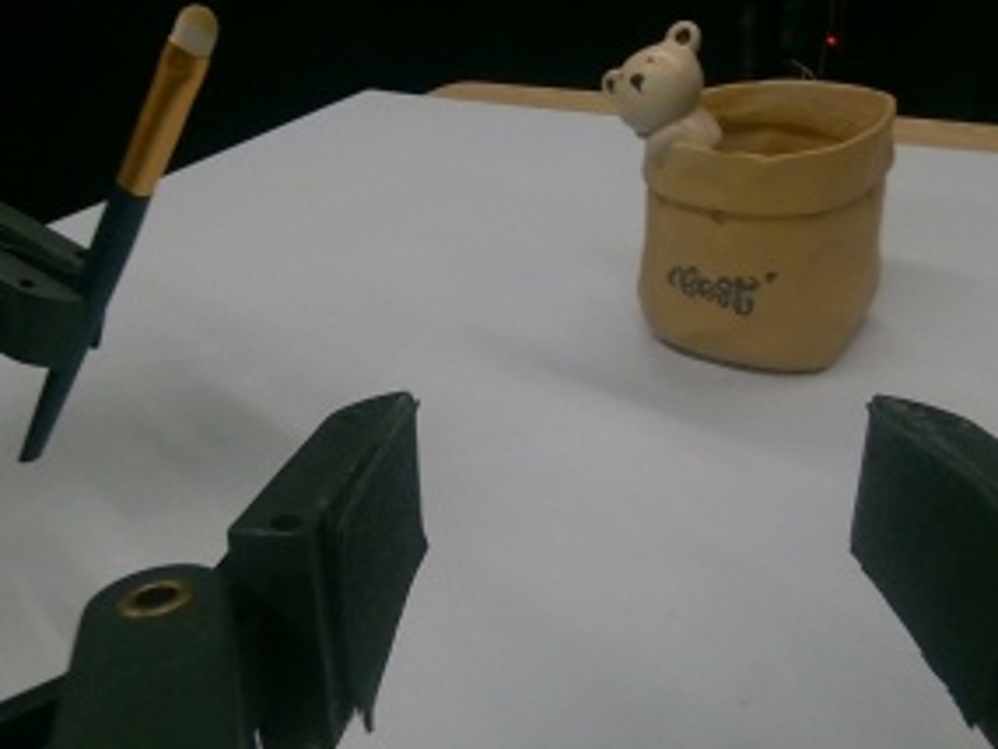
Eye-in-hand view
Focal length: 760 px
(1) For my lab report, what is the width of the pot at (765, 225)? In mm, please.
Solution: 73
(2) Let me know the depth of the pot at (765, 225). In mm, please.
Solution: 225
